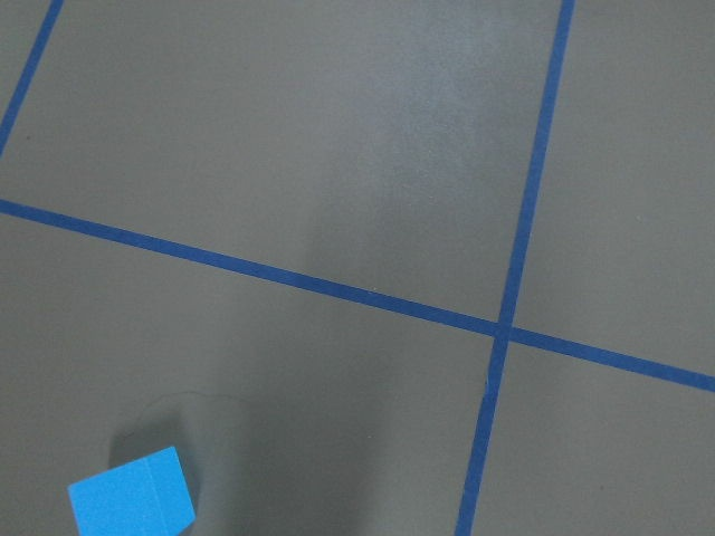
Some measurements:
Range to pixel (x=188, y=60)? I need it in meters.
It's 0.407 meters away.

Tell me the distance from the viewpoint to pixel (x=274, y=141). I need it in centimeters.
Maybe 39.4 centimeters.

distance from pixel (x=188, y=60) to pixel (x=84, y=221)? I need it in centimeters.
Around 14.9 centimeters.

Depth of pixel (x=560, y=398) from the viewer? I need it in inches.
Its depth is about 14.0 inches.

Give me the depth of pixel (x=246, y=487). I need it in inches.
Maybe 13.8 inches.

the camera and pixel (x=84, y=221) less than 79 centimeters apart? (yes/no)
yes

